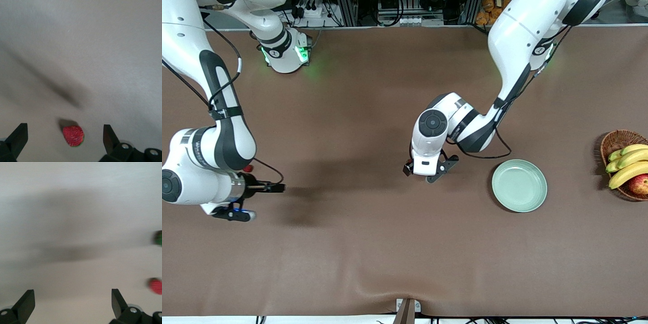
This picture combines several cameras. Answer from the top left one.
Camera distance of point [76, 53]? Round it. That's 19 centimeters.
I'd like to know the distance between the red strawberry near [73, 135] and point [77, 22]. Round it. About 17 centimeters apart.
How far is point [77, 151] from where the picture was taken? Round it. The camera is 22 centimeters from point [77, 151].
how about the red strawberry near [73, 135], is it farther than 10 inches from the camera no
